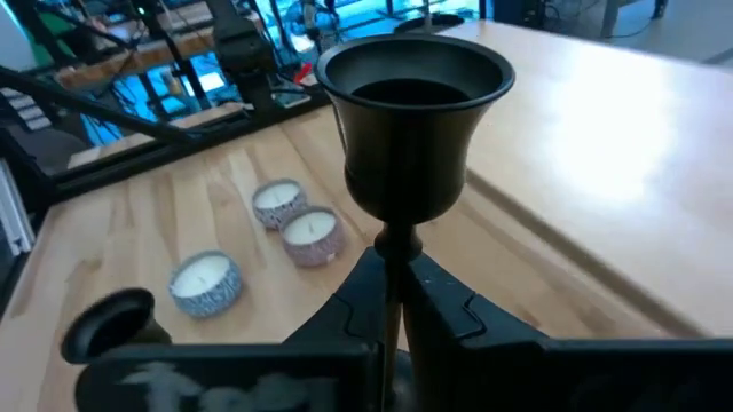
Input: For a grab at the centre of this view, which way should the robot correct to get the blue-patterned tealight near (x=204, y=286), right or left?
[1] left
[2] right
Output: 1
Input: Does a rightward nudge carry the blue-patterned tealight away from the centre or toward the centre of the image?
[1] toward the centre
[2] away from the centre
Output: 1
